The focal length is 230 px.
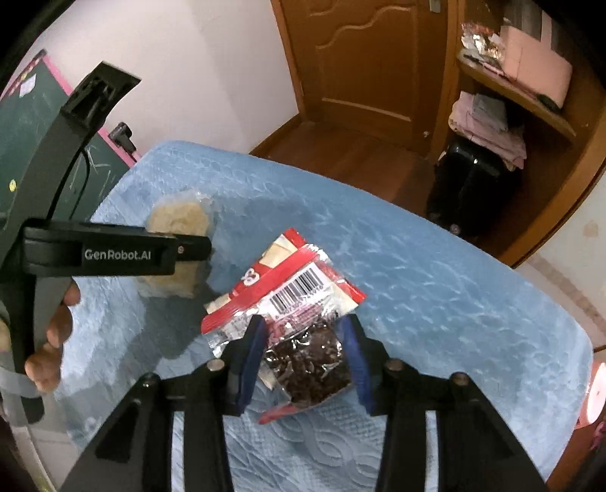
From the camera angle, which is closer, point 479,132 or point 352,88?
point 479,132

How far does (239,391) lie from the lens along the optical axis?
6.9cm

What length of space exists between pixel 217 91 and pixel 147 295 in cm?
103.7

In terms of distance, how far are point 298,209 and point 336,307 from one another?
85mm

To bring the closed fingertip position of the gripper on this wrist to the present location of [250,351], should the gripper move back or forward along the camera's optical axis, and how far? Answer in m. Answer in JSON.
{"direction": "back", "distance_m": 0.040}

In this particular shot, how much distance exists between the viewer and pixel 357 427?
0.343 ft

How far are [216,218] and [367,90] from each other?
1.174m

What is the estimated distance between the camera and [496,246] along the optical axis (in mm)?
547

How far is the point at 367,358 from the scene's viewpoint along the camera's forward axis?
0.083 metres

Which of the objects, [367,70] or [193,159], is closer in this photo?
[193,159]

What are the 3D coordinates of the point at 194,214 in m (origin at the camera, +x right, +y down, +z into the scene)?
(-0.084, -0.036, 0.161)

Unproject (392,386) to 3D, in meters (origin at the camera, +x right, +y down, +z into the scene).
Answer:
(0.032, 0.045, 0.069)

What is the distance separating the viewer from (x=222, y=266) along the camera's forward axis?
0.168 metres

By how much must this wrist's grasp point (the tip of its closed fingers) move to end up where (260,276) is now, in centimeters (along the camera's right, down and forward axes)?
(-2.9, -2.7, 1.7)

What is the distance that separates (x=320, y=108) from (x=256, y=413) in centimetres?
148.5

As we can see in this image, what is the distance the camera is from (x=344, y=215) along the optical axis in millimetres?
167

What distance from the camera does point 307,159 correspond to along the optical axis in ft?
3.883

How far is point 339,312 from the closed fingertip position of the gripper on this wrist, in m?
0.021

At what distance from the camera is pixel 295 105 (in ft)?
4.053

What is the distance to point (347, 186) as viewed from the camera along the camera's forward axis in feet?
0.588

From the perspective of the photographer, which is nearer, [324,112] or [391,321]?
[391,321]

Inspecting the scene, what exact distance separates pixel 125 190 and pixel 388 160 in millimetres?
1176

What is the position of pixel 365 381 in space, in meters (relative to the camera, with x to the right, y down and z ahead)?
(0.023, 0.044, 0.075)

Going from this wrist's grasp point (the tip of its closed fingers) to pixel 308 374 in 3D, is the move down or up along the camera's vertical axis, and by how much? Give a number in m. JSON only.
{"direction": "down", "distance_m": 0.027}

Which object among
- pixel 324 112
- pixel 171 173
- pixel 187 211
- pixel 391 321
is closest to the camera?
pixel 391 321

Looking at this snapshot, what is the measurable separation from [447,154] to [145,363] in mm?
886

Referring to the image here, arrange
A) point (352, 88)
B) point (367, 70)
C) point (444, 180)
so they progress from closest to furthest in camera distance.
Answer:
point (444, 180)
point (367, 70)
point (352, 88)
